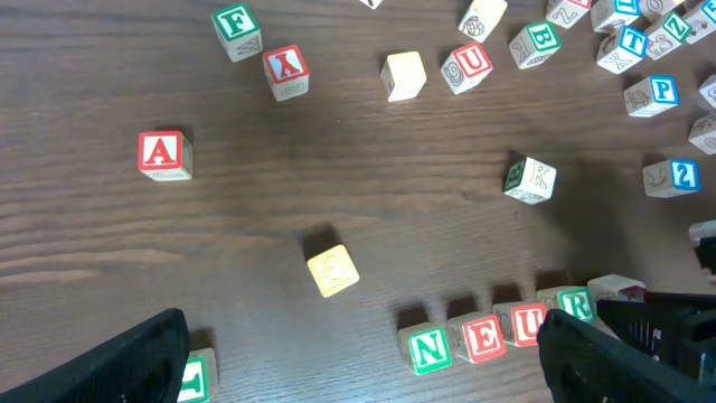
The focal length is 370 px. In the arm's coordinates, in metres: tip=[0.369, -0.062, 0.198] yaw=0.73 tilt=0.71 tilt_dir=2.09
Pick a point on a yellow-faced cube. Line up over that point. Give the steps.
Yellow-faced cube: at (333, 272)
Going straight down, the gripper lands at: (312, 303)
Gap right in the picture ≈ 0.014 m
Gap up in the picture ≈ 0.023 m
Picture right, in the arm's axes = (cos(yaw), sin(yaw)) = (cos(0.73), sin(0.73)) = (0.745, 0.667)
Picture up, in the arm's axes = (-sin(yaw), cos(yaw)) = (-0.667, 0.745)
Move = gap right × picture right + gap up × picture up = 0.014 × (0.745, 0.667) + 0.023 × (-0.667, 0.745) = (-0.005, 0.026) m
New position = tip + move = (0.369, -0.062) + (-0.005, 0.026) = (0.364, -0.036) m
Length of the move = √((-0.005)² + 0.026²) = 0.026 m
Lined up to begin with (within 0.02 m)? 0.026 ≥ 0.02, so no
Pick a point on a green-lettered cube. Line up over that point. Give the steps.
Green-lettered cube: at (237, 27)
Going straight down, the gripper lands at: (312, 303)
Gap right in the picture ≈ -0.071 m
Gap up in the picture ≈ 0.219 m
Picture right, in the arm's axes = (cos(yaw), sin(yaw)) = (cos(0.73), sin(0.73)) = (0.745, 0.667)
Picture up, in the arm's axes = (-sin(yaw), cos(yaw)) = (-0.667, 0.745)
Move = gap right × picture right + gap up × picture up = -0.071 × (0.745, 0.667) + 0.219 × (-0.667, 0.745) = (-0.199, 0.116) m
New position = tip + move = (0.369, -0.062) + (-0.199, 0.116) = (0.170, 0.054) m
Length of the move = √((-0.199)² + 0.116²) = 0.230 m
Lined up to begin with (within 0.02 m)? 0.230 ≥ 0.02, so no
